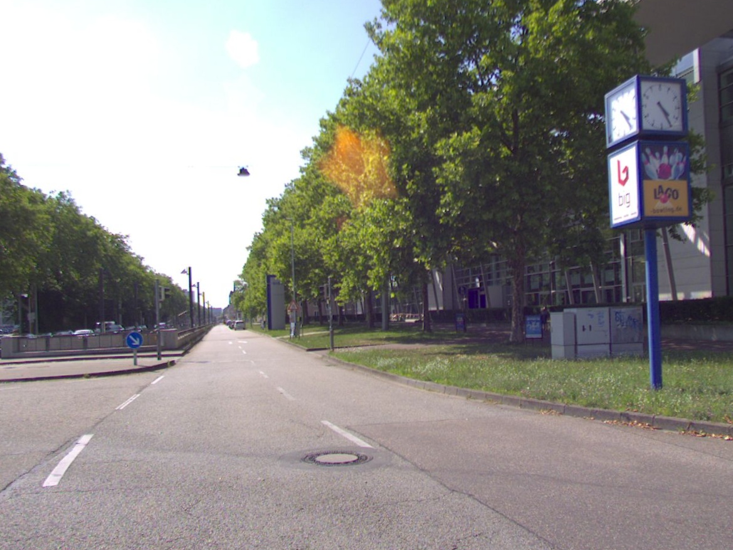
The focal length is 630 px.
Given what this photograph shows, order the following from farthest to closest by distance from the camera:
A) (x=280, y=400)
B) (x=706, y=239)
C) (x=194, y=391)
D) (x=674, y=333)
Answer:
(x=706, y=239), (x=674, y=333), (x=194, y=391), (x=280, y=400)

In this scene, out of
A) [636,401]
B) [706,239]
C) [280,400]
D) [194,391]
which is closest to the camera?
[636,401]

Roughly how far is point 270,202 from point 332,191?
103ft

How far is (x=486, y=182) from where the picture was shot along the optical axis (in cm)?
1919

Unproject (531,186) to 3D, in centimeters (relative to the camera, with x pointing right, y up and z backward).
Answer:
(534, 276, -1996)

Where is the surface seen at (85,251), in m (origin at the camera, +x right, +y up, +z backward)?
(-34.32, 2.82, -79.11)

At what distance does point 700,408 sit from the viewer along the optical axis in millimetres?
8423

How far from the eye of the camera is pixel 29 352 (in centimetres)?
3201

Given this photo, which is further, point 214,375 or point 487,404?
point 214,375

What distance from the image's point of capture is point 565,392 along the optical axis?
1046 cm

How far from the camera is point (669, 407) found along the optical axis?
8.83m

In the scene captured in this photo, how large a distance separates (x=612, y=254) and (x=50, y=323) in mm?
78835

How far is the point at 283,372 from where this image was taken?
21.6 m

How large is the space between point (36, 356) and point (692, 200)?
102ft

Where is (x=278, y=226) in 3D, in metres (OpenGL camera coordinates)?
(-10.28, 5.59, -74.72)

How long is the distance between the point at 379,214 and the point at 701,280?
2690cm

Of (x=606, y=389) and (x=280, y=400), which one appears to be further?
(x=280, y=400)

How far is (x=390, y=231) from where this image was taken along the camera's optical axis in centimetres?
2354

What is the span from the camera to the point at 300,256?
163ft

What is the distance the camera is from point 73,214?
3142 inches

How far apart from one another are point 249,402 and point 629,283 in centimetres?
4205

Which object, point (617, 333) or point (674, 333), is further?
point (674, 333)

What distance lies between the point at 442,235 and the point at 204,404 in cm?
1159
